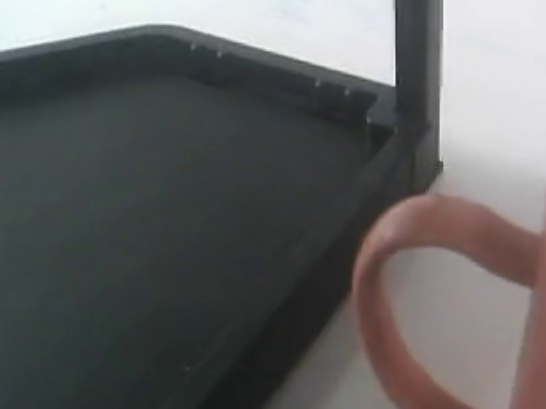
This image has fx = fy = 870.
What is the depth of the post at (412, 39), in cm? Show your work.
Real size ≈ 1.2 cm
Opposite edges: (396, 39), (440, 39)
Apparent size = 440 − 396 = 44 px
Depth = focal length × real size / apparent size = 870 × 1.2 / 44 = 23.7 cm
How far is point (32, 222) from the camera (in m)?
0.241
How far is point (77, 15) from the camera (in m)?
0.349
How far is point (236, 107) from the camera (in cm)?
27.7
